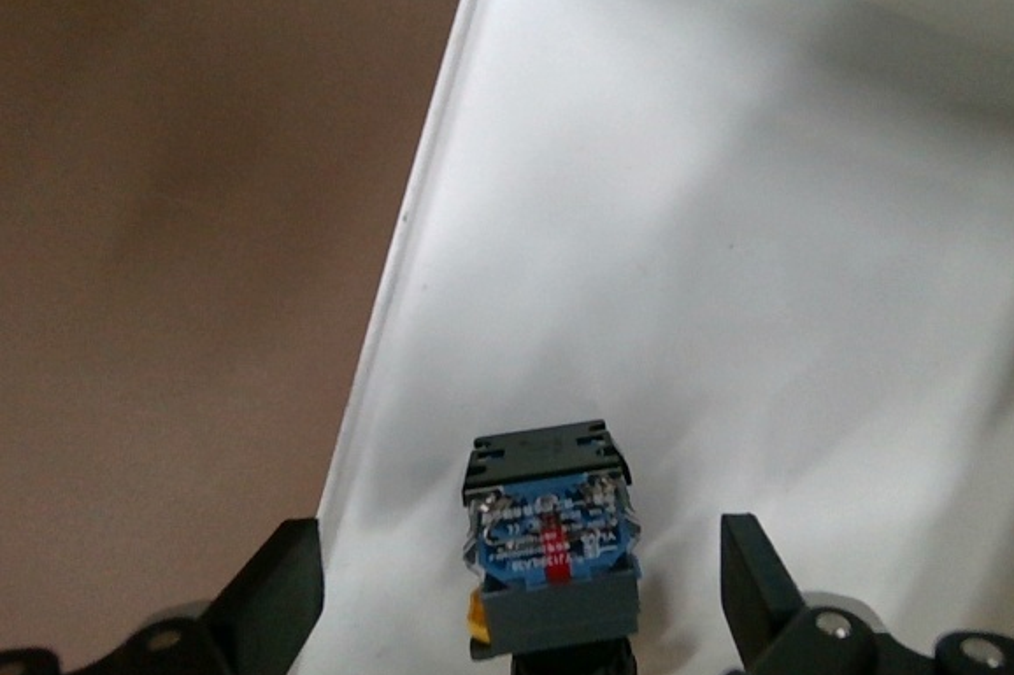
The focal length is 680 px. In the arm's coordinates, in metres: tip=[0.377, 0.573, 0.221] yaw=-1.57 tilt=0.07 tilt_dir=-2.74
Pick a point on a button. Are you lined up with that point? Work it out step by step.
Button: pixel (546, 539)
Where the gripper would land: (520, 526)
Error right in the image ≈ 0.006 m
Error up in the image ≈ 0.004 m
Image right, in the arm's axes = (cos(yaw), sin(yaw)) = (cos(-1.57), sin(-1.57)) = (0.001, -1.000)
Image up, in the arm's axes = (-sin(yaw), cos(yaw)) = (1.000, 0.001)
Move = error right × image right + error up × image up = 0.006 × (0.001, -1.000) + 0.004 × (1.000, 0.001) = (0.004, -0.006) m
New position = tip + move = (0.377, 0.573) + (0.004, -0.006) = (0.381, 0.567) m
Distance to move = √(0.004² + (-0.006)²) = 0.007 m
Lined up (within 0.02 m)? 0.007 < 0.02, so yes
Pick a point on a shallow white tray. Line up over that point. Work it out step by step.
Shallow white tray: pixel (755, 207)
Where the gripper would land: (520, 526)
Error right in the image ≈ 0.061 m
Error up in the image ≈ 0.075 m
Image right, in the arm's axes = (cos(yaw), sin(yaw)) = (cos(-1.57), sin(-1.57)) = (0.001, -1.000)
Image up, in the arm's axes = (-sin(yaw), cos(yaw)) = (1.000, 0.001)
Move = error right × image right + error up × image up = 0.061 × (0.001, -1.000) + 0.075 × (1.000, 0.001) = (0.075, -0.061) m
New position = tip + move = (0.377, 0.573) + (0.075, -0.061) = (0.452, 0.512) m
Distance to move = √(0.075² + (-0.061)²) = 0.097 m
Already lined up (within 0.02 m)? 0.097 ≥ 0.02, so no
